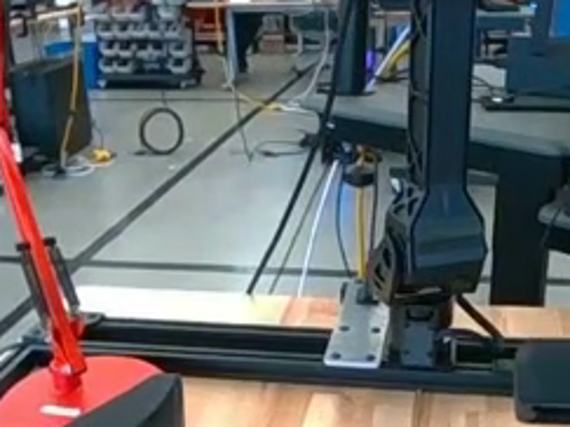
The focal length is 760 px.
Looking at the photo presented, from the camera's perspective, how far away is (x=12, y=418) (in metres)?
0.60

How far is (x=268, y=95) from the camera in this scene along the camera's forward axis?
228.09 inches

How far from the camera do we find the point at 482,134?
0.95 metres

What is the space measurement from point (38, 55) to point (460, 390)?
179.09 inches

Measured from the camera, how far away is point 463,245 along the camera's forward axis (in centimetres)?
60.7

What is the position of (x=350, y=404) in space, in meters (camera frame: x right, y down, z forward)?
(0.057, 0.164, 0.639)

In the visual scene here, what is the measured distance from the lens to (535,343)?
284mm

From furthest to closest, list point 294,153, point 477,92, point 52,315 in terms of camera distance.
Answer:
point 294,153 > point 477,92 > point 52,315

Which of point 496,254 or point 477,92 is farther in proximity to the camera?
point 477,92

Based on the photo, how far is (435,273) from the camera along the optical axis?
0.61m

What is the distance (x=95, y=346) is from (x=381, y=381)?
278 millimetres

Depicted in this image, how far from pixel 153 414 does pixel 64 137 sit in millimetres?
4656

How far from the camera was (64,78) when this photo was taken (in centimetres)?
462.1

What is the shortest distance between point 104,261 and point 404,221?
2.74 meters

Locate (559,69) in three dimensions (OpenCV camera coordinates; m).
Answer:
(0.391, -0.204, 1.080)

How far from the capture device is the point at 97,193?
160.23 inches

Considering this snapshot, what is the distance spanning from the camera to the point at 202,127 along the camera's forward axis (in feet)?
17.34

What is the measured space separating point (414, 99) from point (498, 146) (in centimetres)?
37.8

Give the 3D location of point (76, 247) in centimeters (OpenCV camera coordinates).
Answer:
(-90.3, 15.5, 335.4)

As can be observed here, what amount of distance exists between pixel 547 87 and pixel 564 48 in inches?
8.91

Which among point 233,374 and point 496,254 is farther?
point 496,254

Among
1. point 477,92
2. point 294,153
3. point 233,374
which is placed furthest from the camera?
point 294,153
